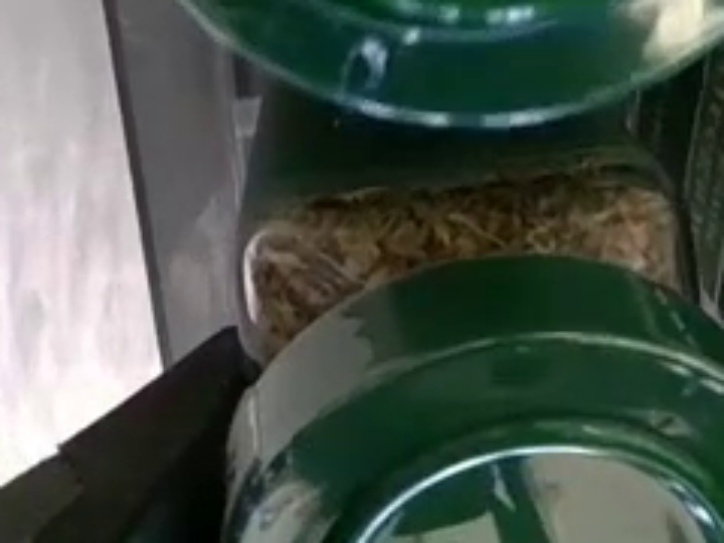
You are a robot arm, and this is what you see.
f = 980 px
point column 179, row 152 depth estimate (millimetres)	175
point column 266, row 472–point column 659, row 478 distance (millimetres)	26
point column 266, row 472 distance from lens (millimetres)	68
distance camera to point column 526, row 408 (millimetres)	64
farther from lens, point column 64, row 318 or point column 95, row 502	point column 64, row 318
